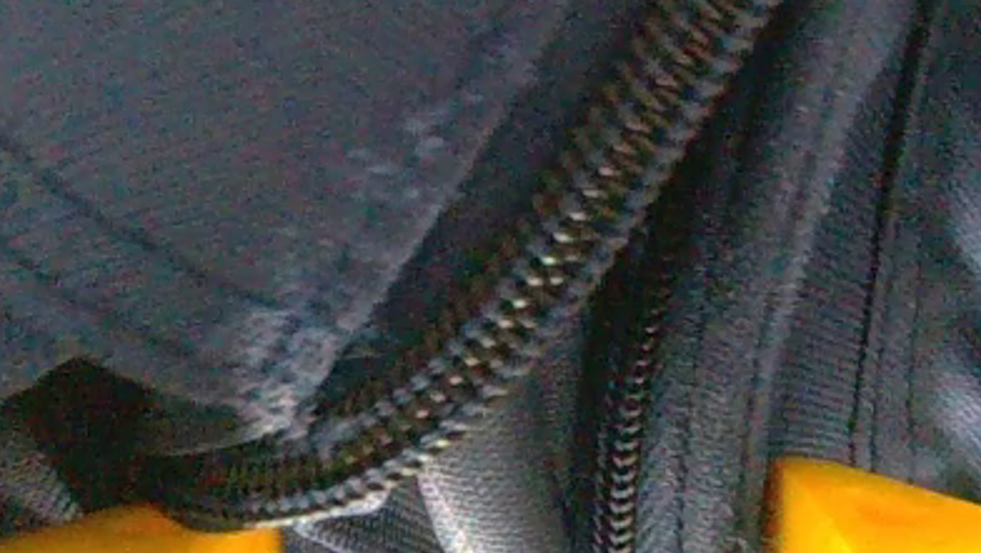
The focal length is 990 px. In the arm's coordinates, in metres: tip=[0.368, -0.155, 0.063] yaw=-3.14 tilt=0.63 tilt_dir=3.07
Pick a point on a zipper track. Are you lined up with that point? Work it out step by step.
Zipper track: at (634, 123)
Going straight down, the gripper lands at: (509, 518)
Offset right in the image ≈ 0.005 m
Offset up in the image ≈ 0.044 m
Image right, in the arm's axes = (cos(yaw), sin(yaw)) = (cos(-3.14), sin(-3.14)) = (-1.000, -0.002)
Image up, in the arm's axes = (-sin(yaw), cos(yaw)) = (0.002, -1.000)
Move = offset right × image right + offset up × image up = 0.005 × (-1.000, -0.002) + 0.044 × (0.002, -1.000) = (-0.005, -0.044) m
Goal = tip + move = (0.368, -0.155) + (-0.005, -0.044) = (0.363, -0.199) m
Length of the move = √((-0.005)² + (-0.044)²) = 0.044 m
Lined up (within 0.02 m)? 0.044 ≥ 0.02, so no
